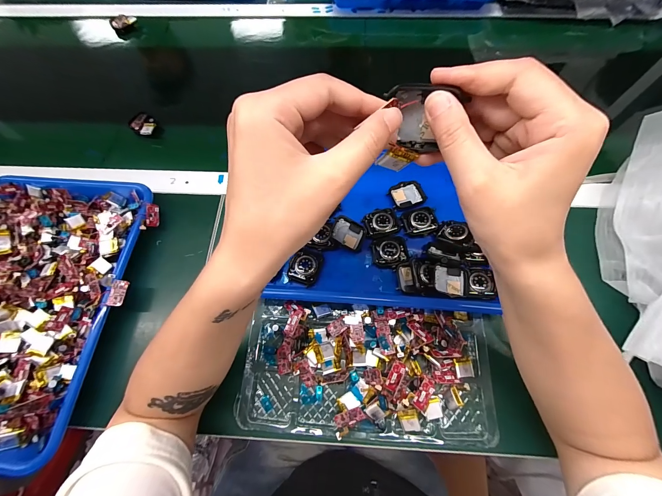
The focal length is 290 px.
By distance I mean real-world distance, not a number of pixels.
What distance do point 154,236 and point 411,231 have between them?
0.34 m

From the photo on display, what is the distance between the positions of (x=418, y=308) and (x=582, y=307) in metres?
0.17

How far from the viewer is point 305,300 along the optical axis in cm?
33.9

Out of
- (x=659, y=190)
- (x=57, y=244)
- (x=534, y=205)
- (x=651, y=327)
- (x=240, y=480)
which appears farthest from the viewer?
(x=240, y=480)

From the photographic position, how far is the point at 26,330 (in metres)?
0.32

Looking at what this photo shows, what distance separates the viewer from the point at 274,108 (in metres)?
0.13

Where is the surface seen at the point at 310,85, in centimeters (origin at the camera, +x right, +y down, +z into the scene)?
(-1.0, -7.8, 13.7)

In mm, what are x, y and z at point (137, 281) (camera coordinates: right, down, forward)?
(-247, 43, 367)

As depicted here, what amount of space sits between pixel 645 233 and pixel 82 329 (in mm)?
661

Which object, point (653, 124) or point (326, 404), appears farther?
point (653, 124)

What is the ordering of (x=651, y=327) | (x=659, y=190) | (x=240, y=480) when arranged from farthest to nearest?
(x=240, y=480), (x=659, y=190), (x=651, y=327)

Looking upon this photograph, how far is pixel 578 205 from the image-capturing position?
1.332 feet

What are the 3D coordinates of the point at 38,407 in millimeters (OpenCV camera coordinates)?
(-303, 165, 297)

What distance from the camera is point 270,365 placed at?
0.33m

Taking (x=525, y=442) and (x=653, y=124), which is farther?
(x=653, y=124)

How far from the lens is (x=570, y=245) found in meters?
0.39

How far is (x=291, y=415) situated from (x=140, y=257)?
0.27 m

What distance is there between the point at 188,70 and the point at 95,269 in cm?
122.3

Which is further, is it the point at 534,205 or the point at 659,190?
the point at 659,190

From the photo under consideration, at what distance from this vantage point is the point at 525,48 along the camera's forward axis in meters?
0.61

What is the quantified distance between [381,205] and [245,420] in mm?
293

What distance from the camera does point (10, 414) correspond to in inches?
11.42

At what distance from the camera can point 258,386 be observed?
0.32m
